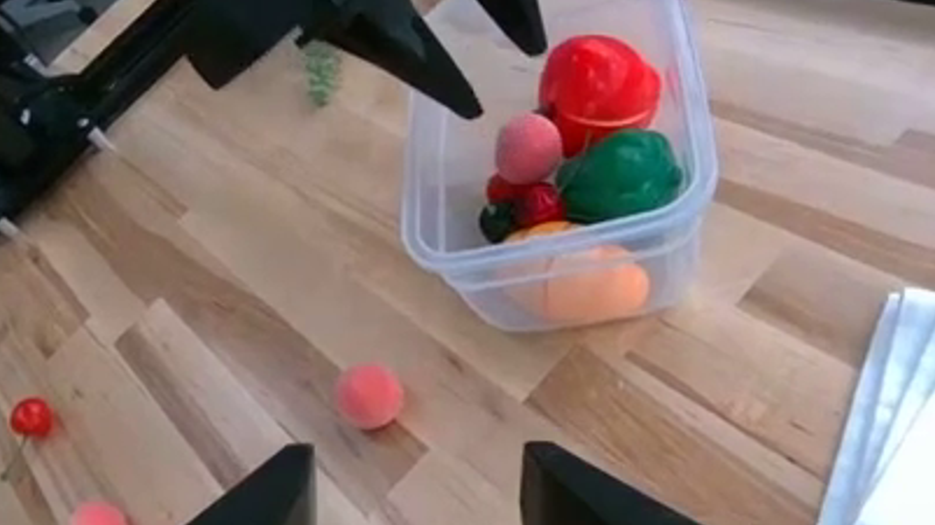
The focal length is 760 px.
1. sideways + vertical offset from gripper axis to the green pepper at column 626, row 178
106 mm to the right, then 7 mm up.
2. What's the z-distance of the green pepper at column 626, row 178 from the camera?
334 mm.
